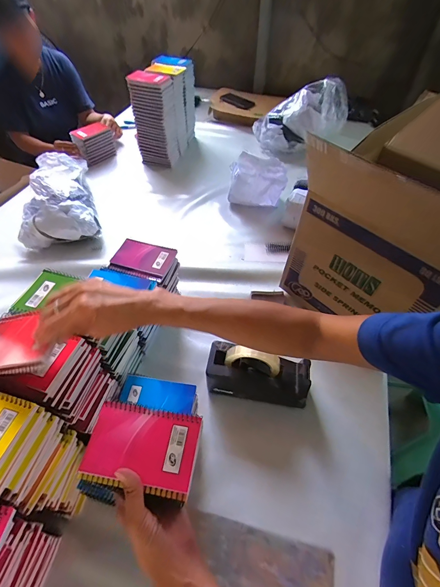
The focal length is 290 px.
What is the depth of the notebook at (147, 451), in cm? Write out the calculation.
Opposite edges: (89, 438), (195, 460)
Actual size ≈ 13.1 cm
Size in pixels = √((195 - 89)² + (460 - 438)²) = 108 px
Distance = focal length · actual size / size in pixels = 290 · 13.1 / 108 = 35.2 cm
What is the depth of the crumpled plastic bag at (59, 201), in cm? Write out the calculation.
Opposite edges: (45, 153), (45, 248)
Actual size ≈ 30.4 cm
Size in pixels = 248 - 153 = 95 px
Distance = focal length · actual size / size in pixels = 290 · 30.4 / 95 = 92.8 cm
